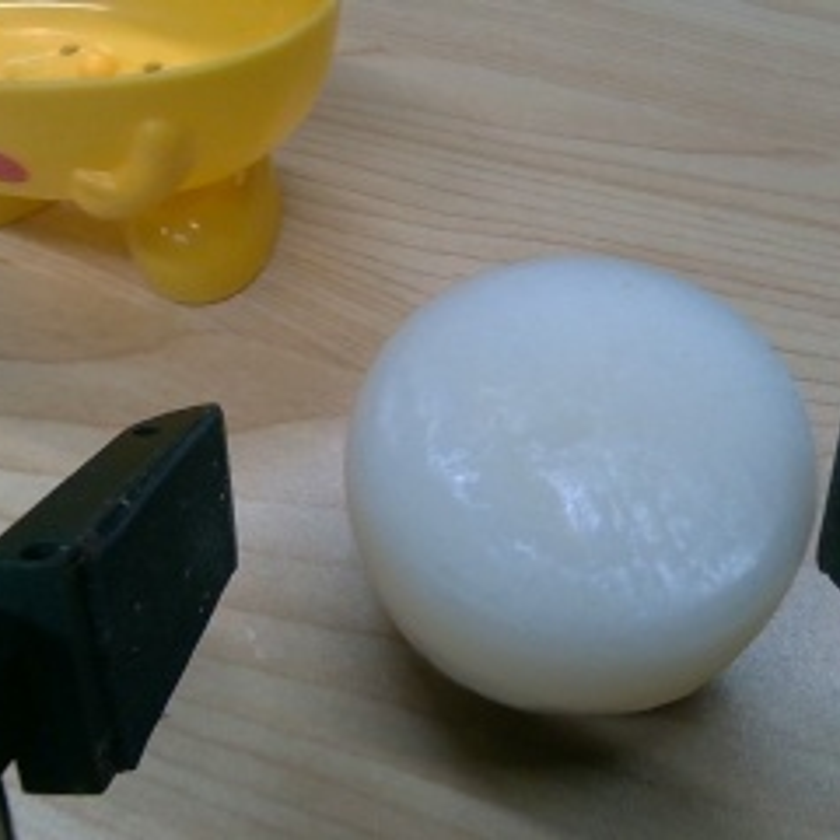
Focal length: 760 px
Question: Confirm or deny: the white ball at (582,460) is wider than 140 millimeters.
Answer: No.

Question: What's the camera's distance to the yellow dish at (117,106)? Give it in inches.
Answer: 4.3 inches.

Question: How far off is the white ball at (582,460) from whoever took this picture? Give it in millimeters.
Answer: 95 millimeters.

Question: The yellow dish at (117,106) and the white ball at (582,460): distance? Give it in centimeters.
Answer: 8.4 centimeters.

